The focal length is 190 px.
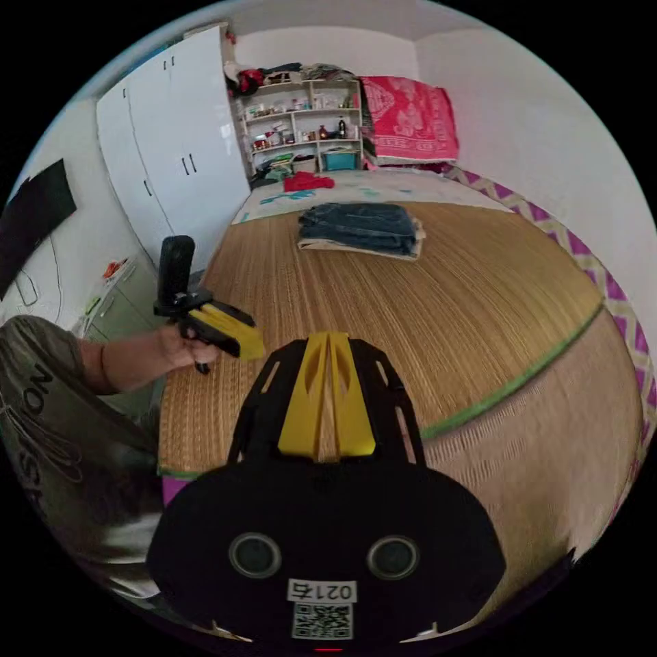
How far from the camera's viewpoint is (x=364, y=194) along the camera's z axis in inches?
42.97

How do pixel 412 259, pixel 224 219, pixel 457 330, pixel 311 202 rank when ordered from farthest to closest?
pixel 224 219, pixel 311 202, pixel 412 259, pixel 457 330

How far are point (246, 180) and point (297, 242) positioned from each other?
1521 millimetres

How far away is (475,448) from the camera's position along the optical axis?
0.850ft

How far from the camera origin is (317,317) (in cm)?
46.3

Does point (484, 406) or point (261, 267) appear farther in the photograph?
point (261, 267)

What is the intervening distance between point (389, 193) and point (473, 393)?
1.351 m

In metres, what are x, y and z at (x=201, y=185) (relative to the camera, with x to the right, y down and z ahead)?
(-1.221, -1.401, 1.259)

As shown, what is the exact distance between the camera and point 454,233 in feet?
2.332

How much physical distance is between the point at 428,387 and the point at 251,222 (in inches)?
43.33

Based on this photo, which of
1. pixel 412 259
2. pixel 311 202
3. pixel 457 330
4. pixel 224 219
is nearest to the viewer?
pixel 457 330

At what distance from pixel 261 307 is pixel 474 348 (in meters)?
0.540

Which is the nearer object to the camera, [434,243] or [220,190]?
[434,243]

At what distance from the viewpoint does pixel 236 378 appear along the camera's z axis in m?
0.383

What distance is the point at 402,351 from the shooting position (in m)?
0.390

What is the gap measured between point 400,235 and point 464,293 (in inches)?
10.59

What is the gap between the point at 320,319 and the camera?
45.8cm

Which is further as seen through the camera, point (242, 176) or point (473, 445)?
point (242, 176)

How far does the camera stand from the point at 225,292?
0.554m

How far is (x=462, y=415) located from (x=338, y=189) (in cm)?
152.7

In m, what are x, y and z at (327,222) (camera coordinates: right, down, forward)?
(-0.014, -0.395, 0.622)

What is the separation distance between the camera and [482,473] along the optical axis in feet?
0.753

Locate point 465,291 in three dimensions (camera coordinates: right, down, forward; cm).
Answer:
(39.2, -12.9, 48.7)
